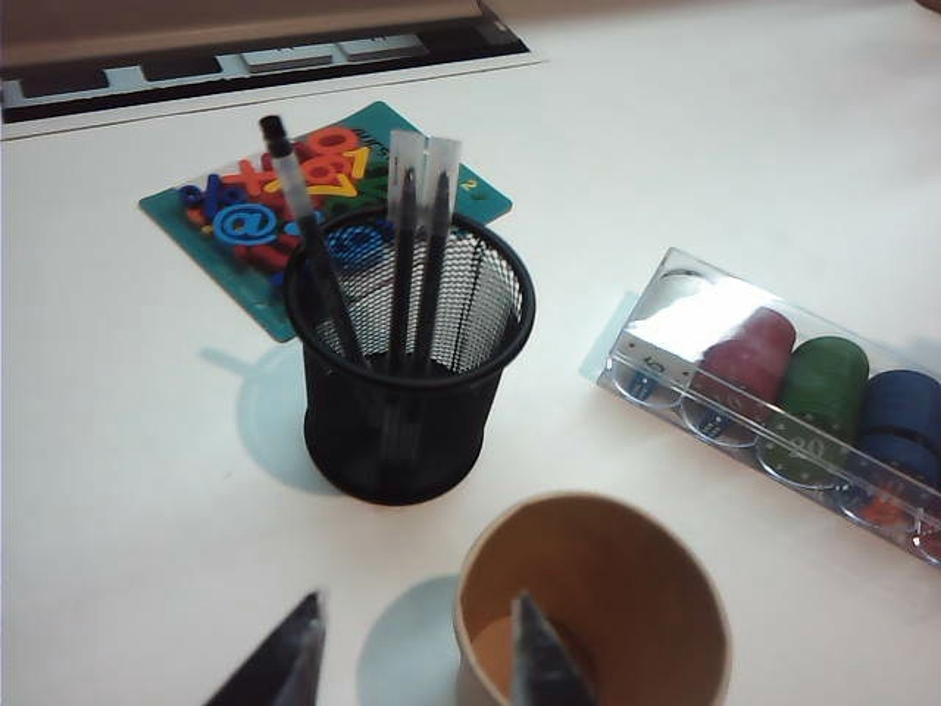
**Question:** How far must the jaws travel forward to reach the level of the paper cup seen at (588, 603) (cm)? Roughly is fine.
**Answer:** 10 cm

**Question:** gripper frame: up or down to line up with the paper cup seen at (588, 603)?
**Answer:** down

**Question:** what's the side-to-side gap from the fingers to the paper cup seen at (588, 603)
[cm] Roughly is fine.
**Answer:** right: 5 cm

